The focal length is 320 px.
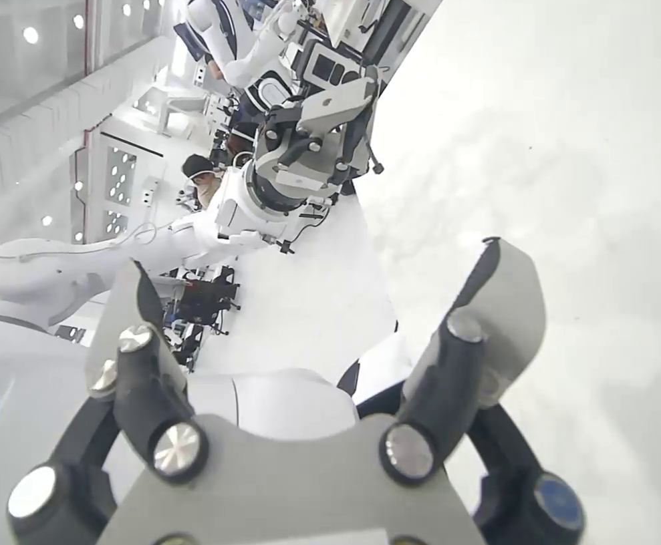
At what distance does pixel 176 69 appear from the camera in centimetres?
517.4

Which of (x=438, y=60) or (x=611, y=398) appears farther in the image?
(x=438, y=60)

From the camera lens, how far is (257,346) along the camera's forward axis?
2952mm

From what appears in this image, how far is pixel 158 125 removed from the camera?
16.507 ft

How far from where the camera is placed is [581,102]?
0.229 metres

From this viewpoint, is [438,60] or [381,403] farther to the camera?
[381,403]

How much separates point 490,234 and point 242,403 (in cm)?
36.6

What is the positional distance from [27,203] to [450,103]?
6.371 m

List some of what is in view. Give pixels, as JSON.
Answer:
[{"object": "zip tie", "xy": [378, 168]}]

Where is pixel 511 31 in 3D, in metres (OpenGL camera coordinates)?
(0.183, 0.245, -0.298)

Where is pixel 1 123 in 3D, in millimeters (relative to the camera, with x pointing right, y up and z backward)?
(-4292, 1953, -3346)

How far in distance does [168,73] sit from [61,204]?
122.85 inches

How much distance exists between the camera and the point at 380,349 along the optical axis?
0.889 metres

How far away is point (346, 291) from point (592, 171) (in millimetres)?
1596

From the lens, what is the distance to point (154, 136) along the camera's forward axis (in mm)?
4868

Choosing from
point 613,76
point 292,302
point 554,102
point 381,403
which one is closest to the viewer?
point 613,76

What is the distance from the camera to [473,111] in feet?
1.040

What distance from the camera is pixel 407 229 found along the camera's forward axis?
14.25 inches
